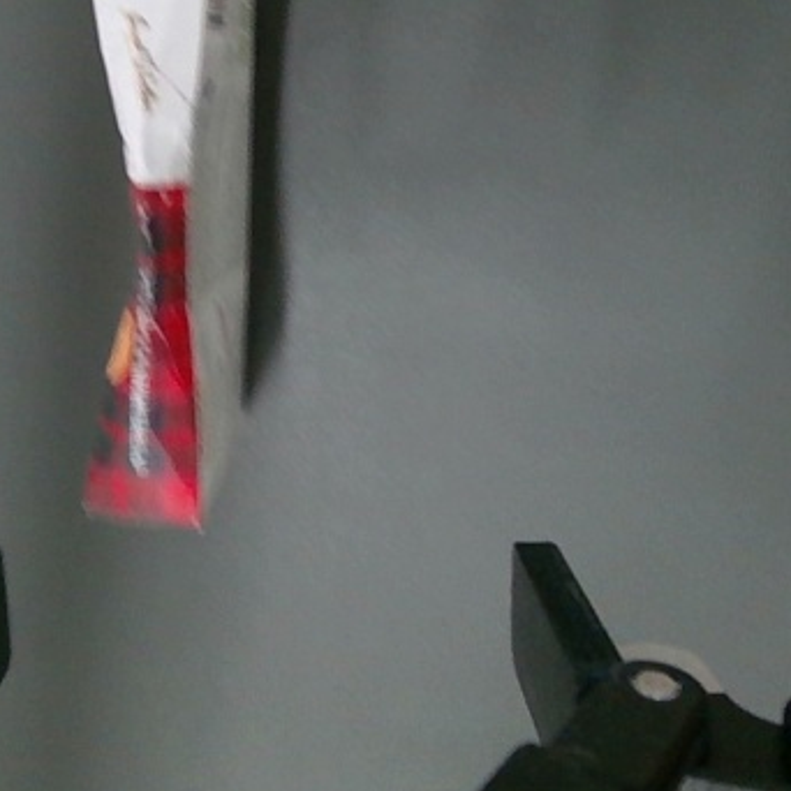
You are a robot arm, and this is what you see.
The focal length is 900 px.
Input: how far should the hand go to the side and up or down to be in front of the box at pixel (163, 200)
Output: Left 0.035 meters and up 0.054 meters
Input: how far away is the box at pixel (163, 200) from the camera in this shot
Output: ~0.274 meters
